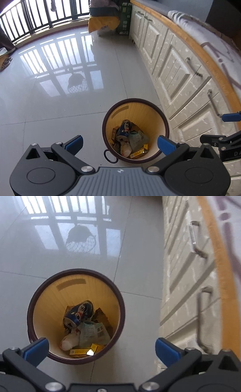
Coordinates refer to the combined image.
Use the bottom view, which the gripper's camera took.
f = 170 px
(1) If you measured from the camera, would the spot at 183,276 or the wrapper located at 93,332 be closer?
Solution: The spot at 183,276
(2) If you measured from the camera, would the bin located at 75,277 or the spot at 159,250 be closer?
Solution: The bin located at 75,277
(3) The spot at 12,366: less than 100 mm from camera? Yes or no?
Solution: Yes
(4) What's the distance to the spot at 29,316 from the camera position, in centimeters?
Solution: 36.8 cm
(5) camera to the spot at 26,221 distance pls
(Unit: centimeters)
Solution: 90.5 cm
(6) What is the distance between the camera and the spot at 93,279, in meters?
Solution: 0.440 m
